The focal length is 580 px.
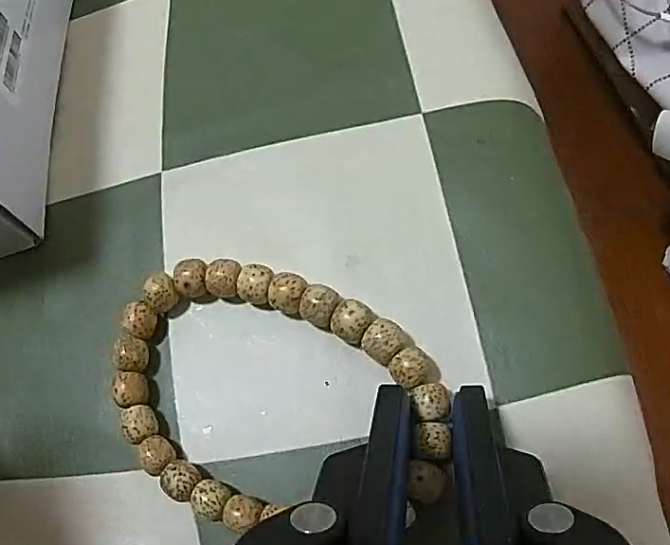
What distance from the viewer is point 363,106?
6.14 inches

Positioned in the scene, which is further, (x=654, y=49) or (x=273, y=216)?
(x=654, y=49)

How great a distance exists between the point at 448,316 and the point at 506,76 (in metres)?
0.073

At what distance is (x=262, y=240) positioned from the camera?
0.483 feet

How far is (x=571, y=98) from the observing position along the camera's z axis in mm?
639

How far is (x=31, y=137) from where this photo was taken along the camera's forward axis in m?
0.157

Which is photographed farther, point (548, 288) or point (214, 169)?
point (214, 169)

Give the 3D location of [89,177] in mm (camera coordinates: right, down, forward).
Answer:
(-75, -27, 163)

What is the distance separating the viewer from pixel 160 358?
0.463ft

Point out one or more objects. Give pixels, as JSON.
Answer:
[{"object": "wooden bead bracelet", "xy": [264, 299]}]

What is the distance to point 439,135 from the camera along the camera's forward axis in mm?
150

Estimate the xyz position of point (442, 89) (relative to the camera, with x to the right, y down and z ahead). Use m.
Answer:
(0.029, -0.051, 0.154)

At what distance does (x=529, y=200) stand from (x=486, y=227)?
13 mm

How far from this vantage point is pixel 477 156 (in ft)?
0.479

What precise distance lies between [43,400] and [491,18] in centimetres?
17.2

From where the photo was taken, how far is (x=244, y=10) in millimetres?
176

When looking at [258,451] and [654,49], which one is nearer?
[258,451]
